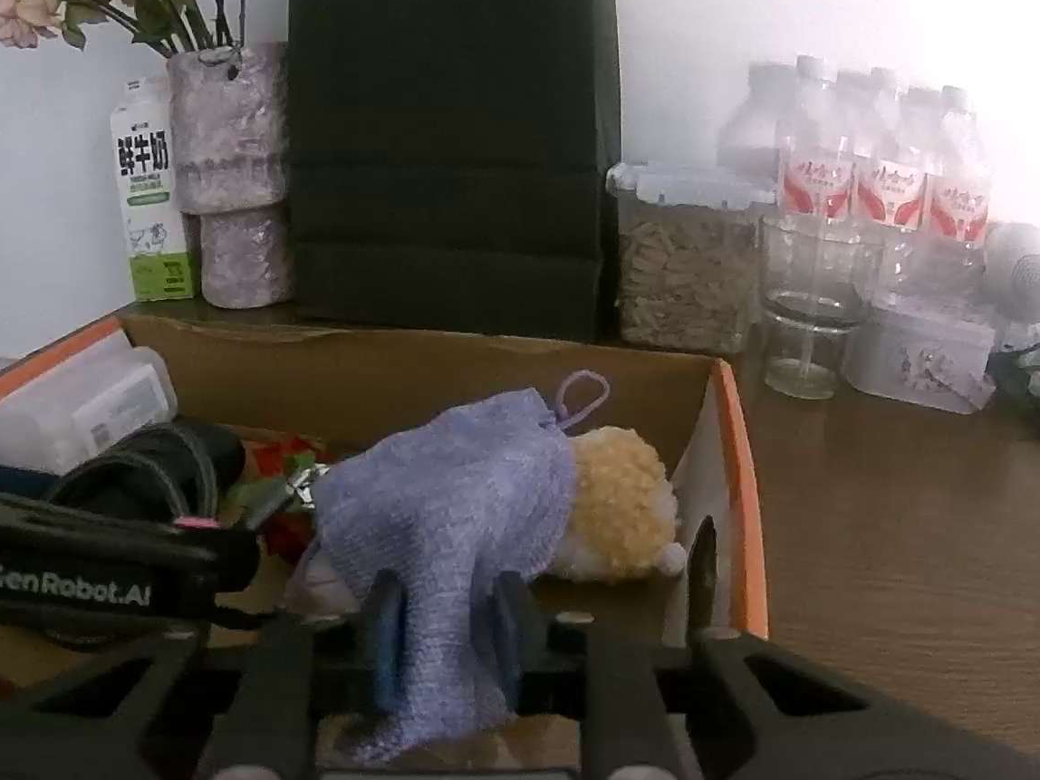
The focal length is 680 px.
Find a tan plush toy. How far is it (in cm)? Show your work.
Location: (619, 507)
Edges: (614, 584), (637, 433)
Size in pixels = sqrt((637 - 614)^2 + (584 - 433)^2) = 153 px
True size: about 5.6 cm
Depth = focal length * true size / size in pixels = 680 * 5.6 / 153 = 24.9 cm
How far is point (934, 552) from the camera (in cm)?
25.5
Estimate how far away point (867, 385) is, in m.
0.401
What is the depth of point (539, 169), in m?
0.441
